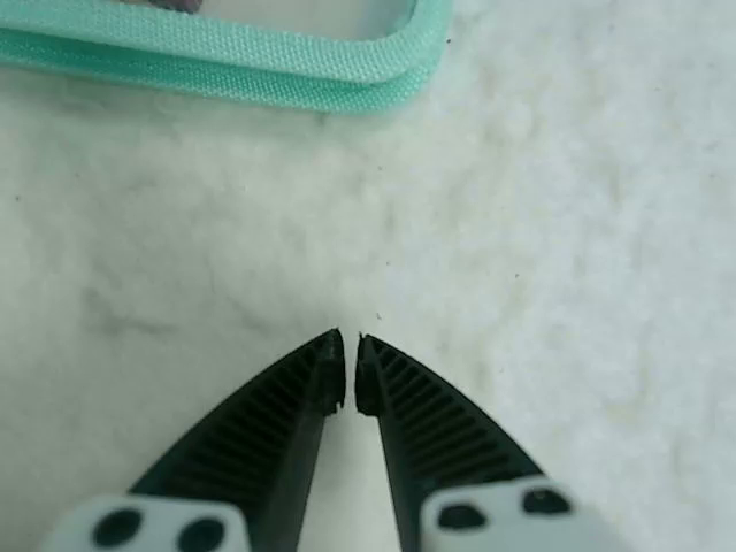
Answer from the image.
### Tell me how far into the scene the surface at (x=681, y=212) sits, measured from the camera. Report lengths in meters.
~0.175m

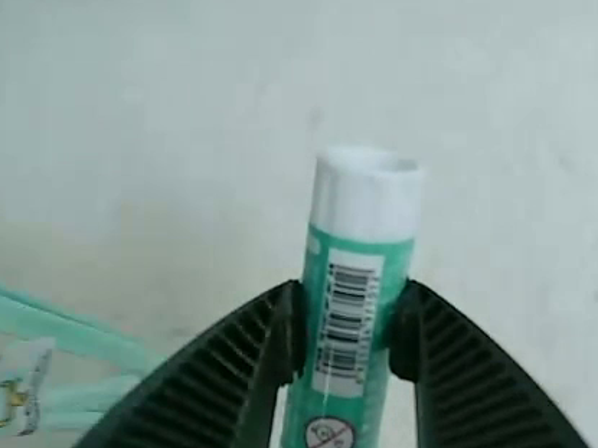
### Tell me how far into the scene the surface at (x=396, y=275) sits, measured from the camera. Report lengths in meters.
~0.128m

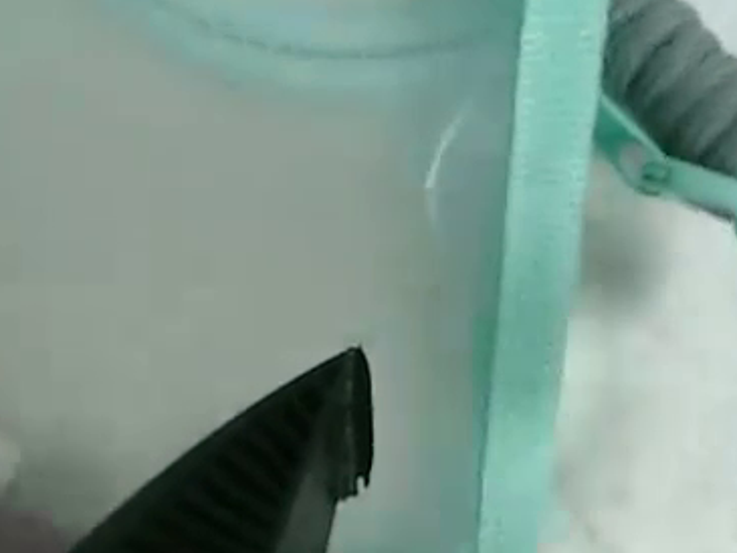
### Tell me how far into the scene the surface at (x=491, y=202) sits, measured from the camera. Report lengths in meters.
~0.164m

